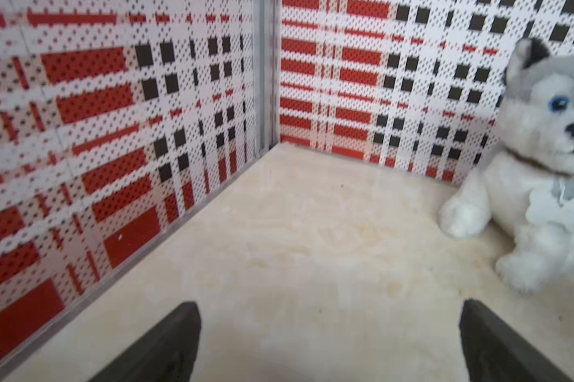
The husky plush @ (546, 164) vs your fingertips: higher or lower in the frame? Higher
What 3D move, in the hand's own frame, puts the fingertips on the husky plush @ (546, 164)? 20.8 centimeters to the right, 3.4 centimeters down, 16.9 centimeters forward
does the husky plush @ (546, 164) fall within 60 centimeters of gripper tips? Yes
